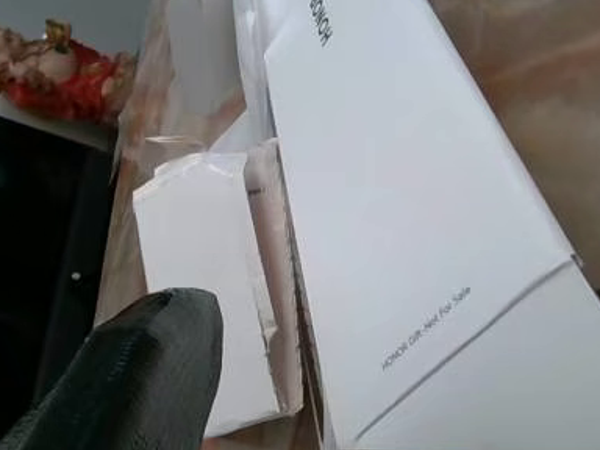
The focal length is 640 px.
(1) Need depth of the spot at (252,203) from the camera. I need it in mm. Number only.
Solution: 187
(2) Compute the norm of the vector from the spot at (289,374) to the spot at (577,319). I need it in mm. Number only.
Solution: 126
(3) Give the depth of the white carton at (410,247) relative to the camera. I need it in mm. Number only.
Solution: 106
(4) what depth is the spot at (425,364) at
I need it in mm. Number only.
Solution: 93
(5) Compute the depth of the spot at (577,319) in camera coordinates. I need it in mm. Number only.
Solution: 74
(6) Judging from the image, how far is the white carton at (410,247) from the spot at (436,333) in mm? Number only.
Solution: 19
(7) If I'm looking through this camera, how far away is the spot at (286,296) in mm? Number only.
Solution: 186
